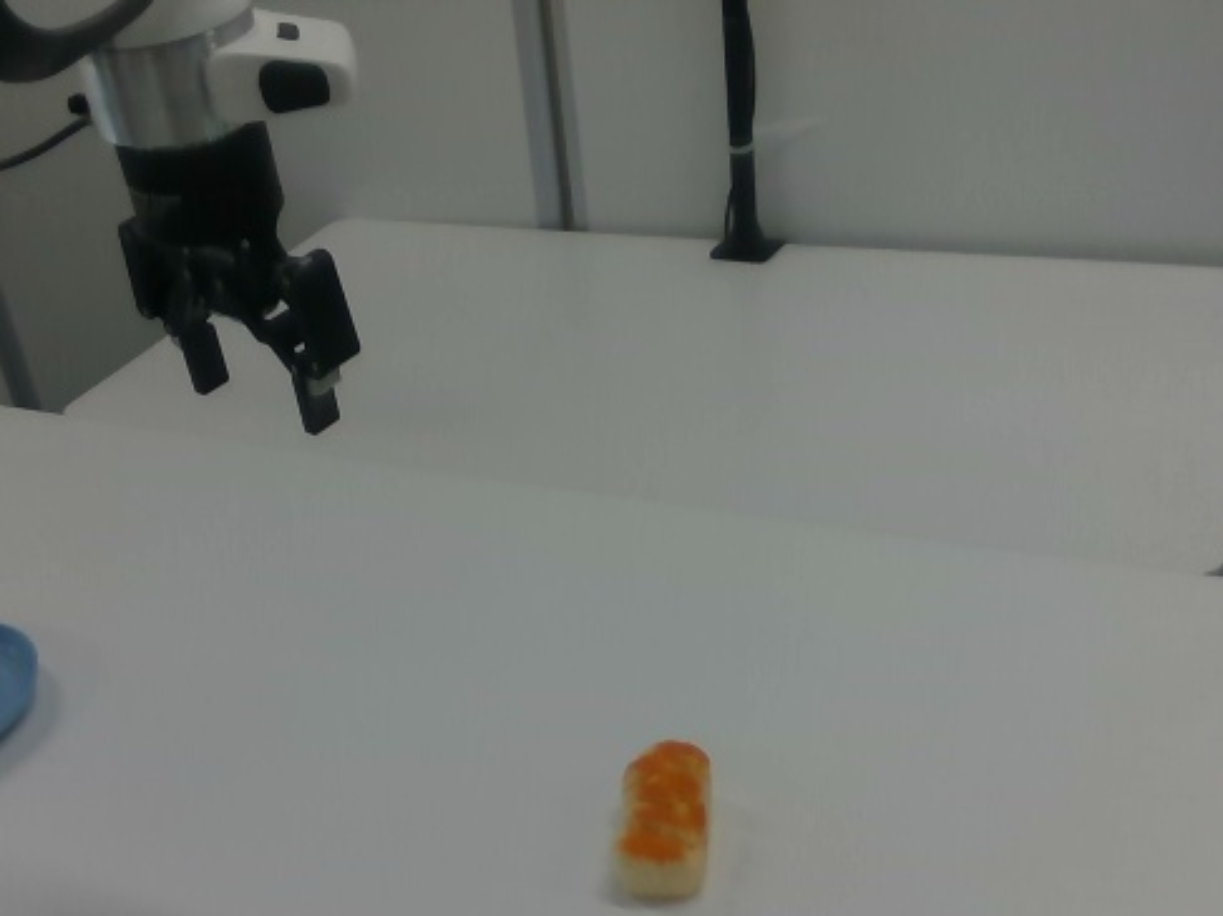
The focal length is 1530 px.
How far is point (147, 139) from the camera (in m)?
0.72
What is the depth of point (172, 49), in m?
0.70
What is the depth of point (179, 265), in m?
0.80
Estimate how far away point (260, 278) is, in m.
0.78
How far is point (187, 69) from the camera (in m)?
0.70
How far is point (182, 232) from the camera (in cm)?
75.8
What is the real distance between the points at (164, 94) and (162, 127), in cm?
1.6
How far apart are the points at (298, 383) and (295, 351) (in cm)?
2.0
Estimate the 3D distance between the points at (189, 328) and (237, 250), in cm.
9.7
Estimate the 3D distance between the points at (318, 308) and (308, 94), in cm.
10.4
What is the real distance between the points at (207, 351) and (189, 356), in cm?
1.3
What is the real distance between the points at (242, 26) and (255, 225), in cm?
9.5
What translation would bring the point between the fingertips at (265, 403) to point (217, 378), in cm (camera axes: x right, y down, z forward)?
-3.2, -1.7, 2.4
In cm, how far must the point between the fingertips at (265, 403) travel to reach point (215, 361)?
4.6
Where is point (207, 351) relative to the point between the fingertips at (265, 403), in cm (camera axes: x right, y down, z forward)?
-3.5, -3.1, 1.2
